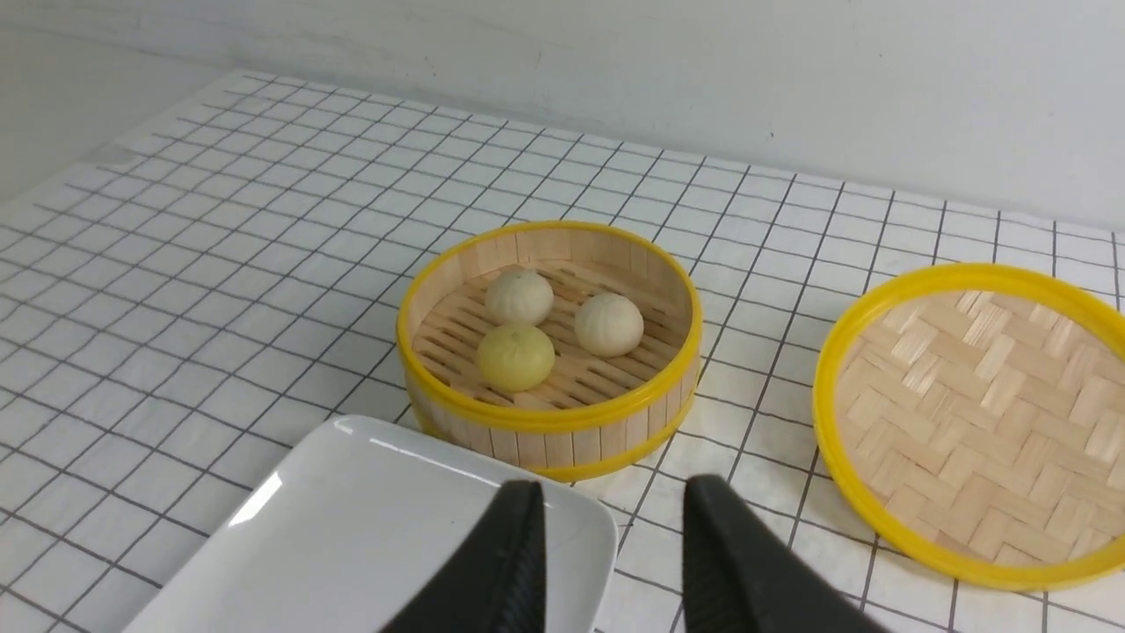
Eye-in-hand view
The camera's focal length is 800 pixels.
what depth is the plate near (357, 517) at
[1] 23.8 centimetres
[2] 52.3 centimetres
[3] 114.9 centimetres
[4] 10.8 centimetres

2

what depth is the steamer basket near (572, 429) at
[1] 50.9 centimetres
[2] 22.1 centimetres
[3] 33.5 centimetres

1

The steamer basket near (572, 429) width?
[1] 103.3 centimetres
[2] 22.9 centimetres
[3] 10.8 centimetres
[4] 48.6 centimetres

2

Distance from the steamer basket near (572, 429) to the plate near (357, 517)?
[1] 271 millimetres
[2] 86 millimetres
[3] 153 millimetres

3

